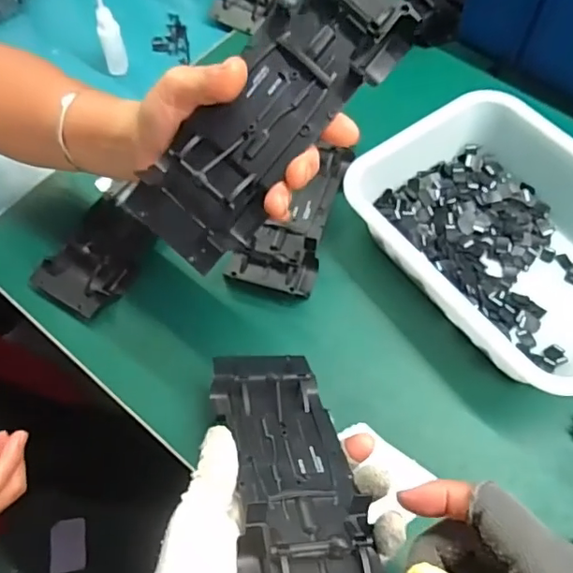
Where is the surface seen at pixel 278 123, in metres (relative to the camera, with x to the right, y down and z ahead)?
(-0.006, -0.097, 0.340)

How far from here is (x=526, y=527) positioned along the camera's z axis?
0.25 m

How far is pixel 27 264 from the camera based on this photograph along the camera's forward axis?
1.603 feet

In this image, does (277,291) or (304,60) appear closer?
(304,60)

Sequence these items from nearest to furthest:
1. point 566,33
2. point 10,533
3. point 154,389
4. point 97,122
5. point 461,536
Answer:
1. point 461,536
2. point 97,122
3. point 154,389
4. point 566,33
5. point 10,533

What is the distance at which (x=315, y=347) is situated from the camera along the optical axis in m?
0.46

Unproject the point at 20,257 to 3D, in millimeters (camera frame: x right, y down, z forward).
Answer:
(-244, -25, 493)

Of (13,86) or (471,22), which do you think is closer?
(13,86)

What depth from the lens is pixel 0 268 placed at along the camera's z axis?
49.2cm

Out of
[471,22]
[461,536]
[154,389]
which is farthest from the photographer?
[471,22]

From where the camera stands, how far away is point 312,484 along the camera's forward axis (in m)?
0.30

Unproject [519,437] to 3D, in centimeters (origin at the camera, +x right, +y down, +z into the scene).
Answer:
(17.7, 11.6, 41.7)

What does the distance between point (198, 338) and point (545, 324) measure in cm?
28.7

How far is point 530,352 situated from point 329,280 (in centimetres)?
17.2

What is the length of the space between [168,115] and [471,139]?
0.30 meters

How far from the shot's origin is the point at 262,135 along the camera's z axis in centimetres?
34.1

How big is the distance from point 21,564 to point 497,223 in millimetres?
1047

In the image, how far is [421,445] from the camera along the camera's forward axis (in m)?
0.42

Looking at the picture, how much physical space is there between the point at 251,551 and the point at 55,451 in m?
0.89

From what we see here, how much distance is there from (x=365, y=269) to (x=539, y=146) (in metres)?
0.18

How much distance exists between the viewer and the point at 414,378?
44.3 cm

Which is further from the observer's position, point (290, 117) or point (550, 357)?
point (550, 357)

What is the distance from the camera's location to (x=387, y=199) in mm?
502
